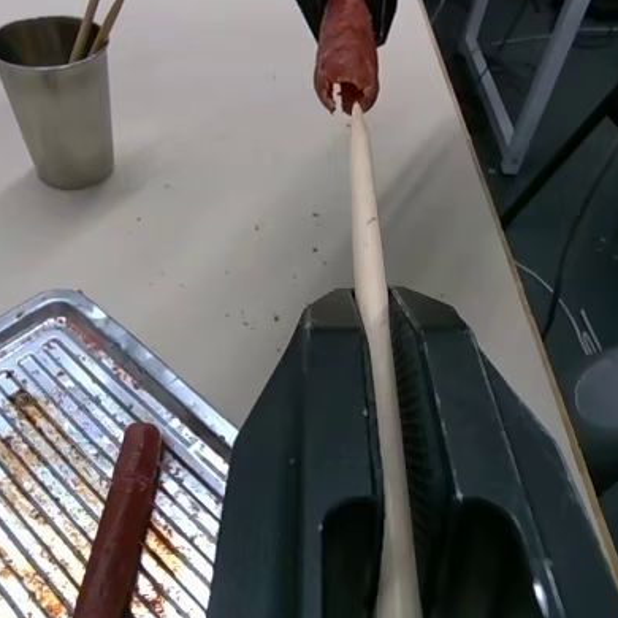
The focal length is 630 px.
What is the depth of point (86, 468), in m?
0.243
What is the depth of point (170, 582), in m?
0.219
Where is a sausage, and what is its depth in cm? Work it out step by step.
Pixel: (346, 32)
Edges: (319, 38), (376, 38)
Span in pixels = 376 - 319 = 57 px
Actual span ≈ 1.6 cm
Depth = focal length * actual span / span in pixels = 630 * 1.6 / 57 = 17.7 cm
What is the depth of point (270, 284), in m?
0.335
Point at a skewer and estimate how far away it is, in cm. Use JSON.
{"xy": [365, 203], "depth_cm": 11.4}
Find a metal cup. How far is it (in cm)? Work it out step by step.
Pixel: (54, 100)
Edges: (34, 20), (100, 181)
Span in pixels = sqrt((100 - 34)^2 + (181 - 20)^2) = 174 px
Actual span ≈ 9.8 cm
Depth = focal length * actual span / span in pixels = 630 * 9.8 / 174 = 35.5 cm
